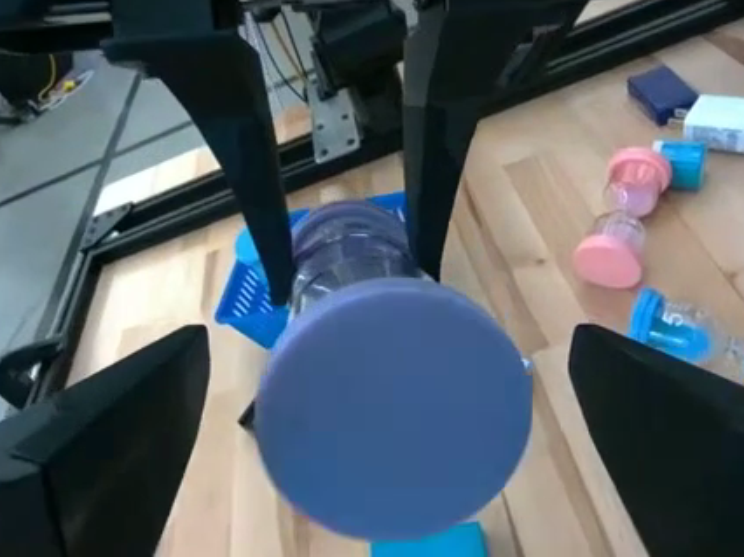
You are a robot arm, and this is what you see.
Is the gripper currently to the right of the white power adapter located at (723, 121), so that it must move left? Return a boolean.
false
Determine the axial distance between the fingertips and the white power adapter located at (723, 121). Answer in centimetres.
Roughly 33.0 centimetres.
